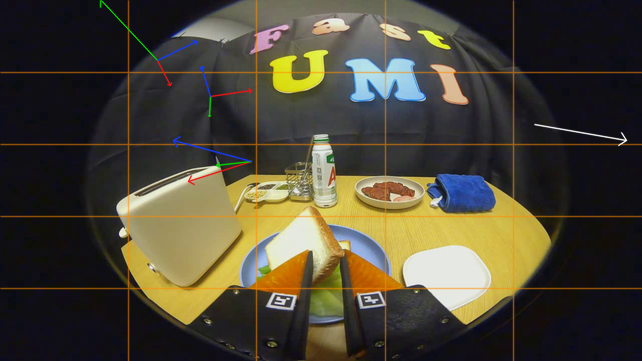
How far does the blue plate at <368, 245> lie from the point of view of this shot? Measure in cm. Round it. About 23 cm
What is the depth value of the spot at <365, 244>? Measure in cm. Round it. About 24 cm
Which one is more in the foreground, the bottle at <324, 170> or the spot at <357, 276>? The spot at <357, 276>
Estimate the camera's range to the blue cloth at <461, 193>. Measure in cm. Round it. About 30 cm
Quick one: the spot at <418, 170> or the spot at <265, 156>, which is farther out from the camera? The spot at <265, 156>
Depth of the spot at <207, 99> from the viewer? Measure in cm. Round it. About 65 cm
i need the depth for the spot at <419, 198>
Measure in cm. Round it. About 36 cm
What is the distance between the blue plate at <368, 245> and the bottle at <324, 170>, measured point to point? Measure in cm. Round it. About 23 cm
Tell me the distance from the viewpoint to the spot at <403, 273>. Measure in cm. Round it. About 17 cm
